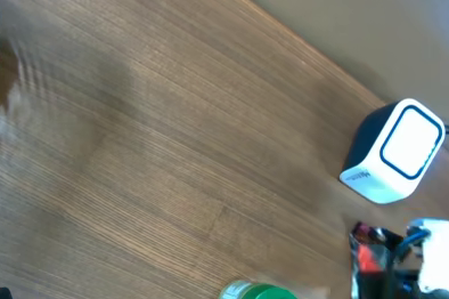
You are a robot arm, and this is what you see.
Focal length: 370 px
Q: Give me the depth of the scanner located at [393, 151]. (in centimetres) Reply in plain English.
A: The estimated depth of the scanner located at [393, 151] from the camera is 47.5 cm.
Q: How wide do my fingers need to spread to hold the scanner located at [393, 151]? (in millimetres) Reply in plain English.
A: The breadth of the scanner located at [393, 151] is about 104 mm.
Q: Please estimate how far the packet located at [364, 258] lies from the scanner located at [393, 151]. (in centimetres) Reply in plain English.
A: Going straight from the packet located at [364, 258] to the scanner located at [393, 151] covers 14.3 cm.
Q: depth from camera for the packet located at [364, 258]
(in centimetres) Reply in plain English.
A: Seen from the camera, the packet located at [364, 258] lies at a depth of 47.2 cm.
